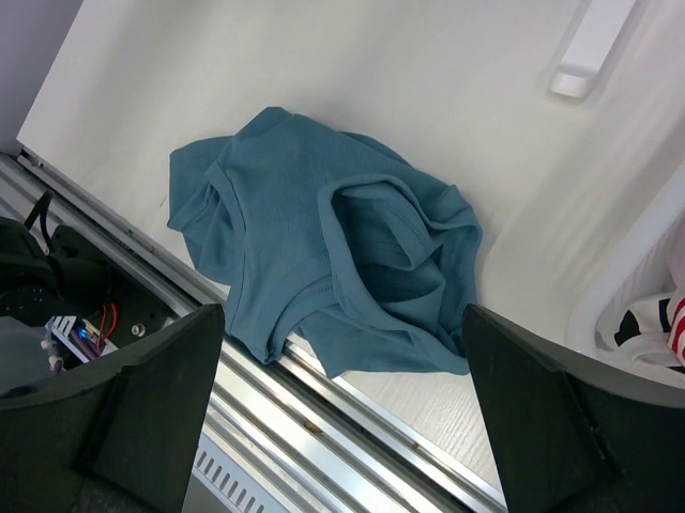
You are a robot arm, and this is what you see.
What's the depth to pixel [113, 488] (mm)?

I'd say 81 mm.

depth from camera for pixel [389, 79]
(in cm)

Maybe 38.6 cm.

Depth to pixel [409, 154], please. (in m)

0.371 m from the camera.

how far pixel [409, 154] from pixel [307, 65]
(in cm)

That's roughly 14.6 cm.

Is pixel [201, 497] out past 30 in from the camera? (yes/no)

no

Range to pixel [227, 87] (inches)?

It's about 17.7 in away.

